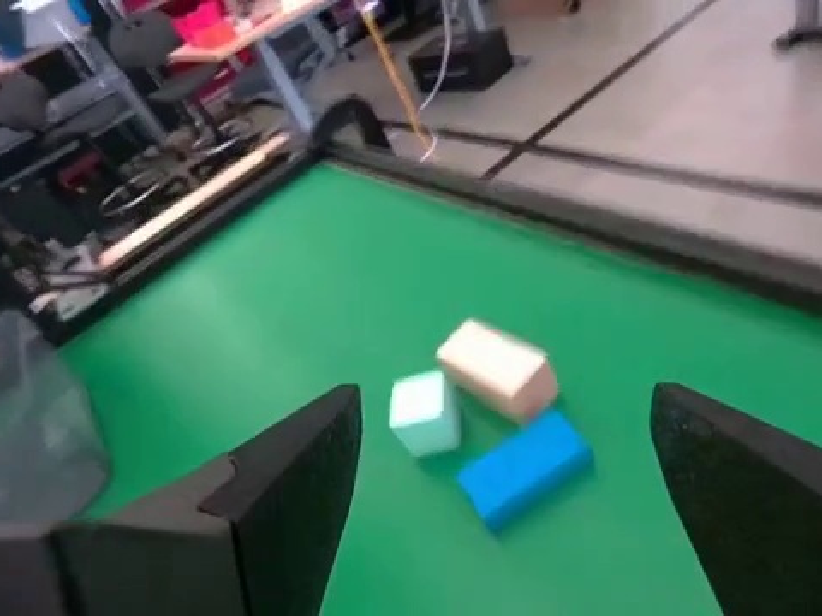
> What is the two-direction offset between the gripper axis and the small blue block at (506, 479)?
Right by 0.016m, down by 0.108m
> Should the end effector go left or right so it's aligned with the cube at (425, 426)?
Left
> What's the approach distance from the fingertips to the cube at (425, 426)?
~0.152m
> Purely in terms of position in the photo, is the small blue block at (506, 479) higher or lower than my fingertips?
Lower
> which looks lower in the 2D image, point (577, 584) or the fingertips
Point (577, 584)
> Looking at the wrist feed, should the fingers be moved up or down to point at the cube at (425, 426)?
Down
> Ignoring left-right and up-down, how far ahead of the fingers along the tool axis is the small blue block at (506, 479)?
~0.118m
